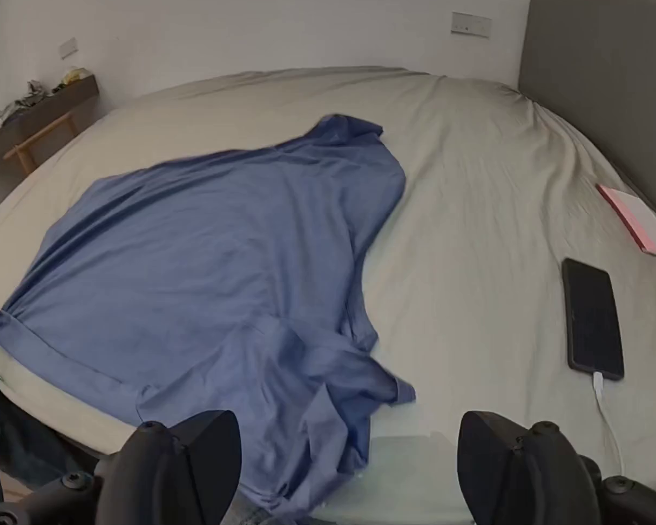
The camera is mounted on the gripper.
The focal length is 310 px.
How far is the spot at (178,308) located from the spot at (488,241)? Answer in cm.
38.2 cm
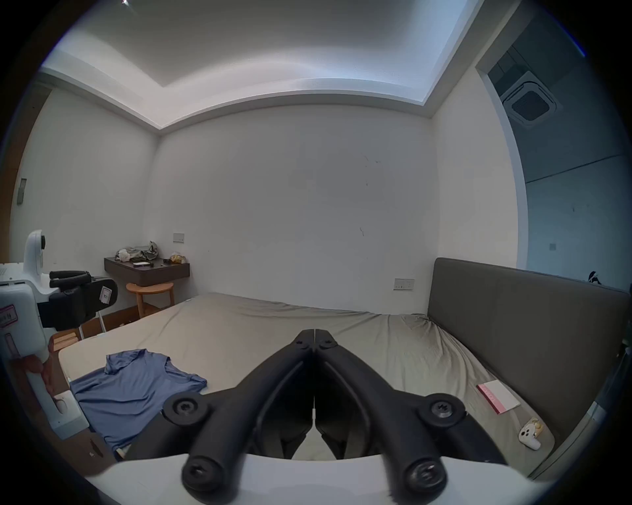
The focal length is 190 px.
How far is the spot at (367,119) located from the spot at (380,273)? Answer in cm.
137.2 cm
